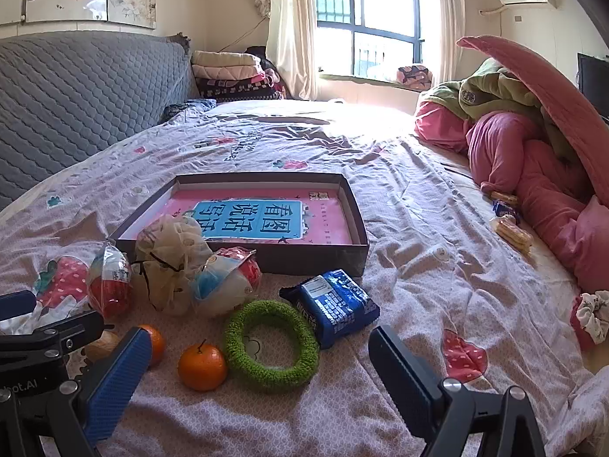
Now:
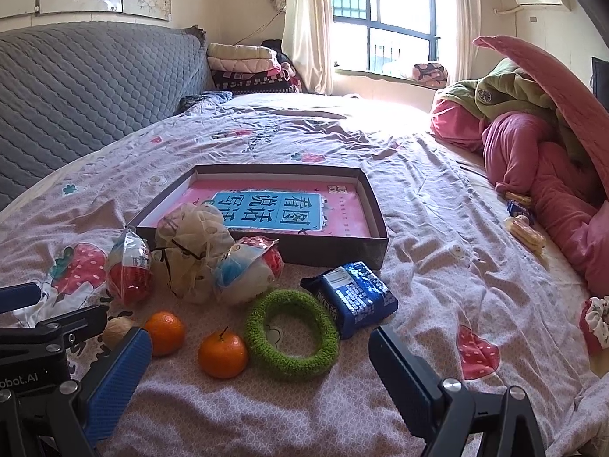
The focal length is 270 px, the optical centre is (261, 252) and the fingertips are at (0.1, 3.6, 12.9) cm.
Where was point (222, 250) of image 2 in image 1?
[200, 262]
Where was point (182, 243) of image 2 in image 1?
[160, 255]
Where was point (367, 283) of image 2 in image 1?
[347, 291]
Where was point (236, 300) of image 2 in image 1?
[213, 312]
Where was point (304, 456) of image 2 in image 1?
out of view
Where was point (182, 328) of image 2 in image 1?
[162, 341]
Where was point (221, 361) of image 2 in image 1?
[200, 373]
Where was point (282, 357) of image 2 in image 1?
[261, 368]
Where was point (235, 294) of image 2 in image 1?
[213, 307]
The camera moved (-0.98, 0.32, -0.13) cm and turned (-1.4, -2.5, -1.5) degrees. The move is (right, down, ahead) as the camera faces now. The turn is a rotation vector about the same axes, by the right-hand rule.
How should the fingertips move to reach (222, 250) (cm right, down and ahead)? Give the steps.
In image 1: (200, 262)
Lens distortion: too large to triangulate
Depth by eye ≈ 24.9 cm
Right of the camera = (x - centre x) · depth / focal length = (222 - 261) · 24.9 / 270 = -3.6 cm
Down from the camera = (y - centre y) · depth / focal length = (250 - 252) · 24.9 / 270 = -0.2 cm
Offset = (right, down, depth) - fingertips = (-3.6, -0.2, 24.9) - (0.1, 3.6, 12.9) = (-3.7, -3.8, 12.0) cm
Between the fingers? no
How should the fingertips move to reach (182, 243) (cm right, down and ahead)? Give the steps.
In image 1: (160, 255)
Lens distortion: small
With the camera's turn undone = (160, 255) rotated by (1.4, 2.5, 1.5) degrees = (173, 246)
Shift in x = 173 - 182 = -9 px, too small to triangulate
Depth by eye ≈ 23.4 cm
Right of the camera ≈ -7.1 cm
Down from the camera ≈ -0.8 cm
Offset = (right, down, depth) - fingertips = (-7.1, -0.8, 23.4) - (0.1, 3.6, 12.9) = (-7.2, -4.4, 10.5) cm
Between the fingers? no
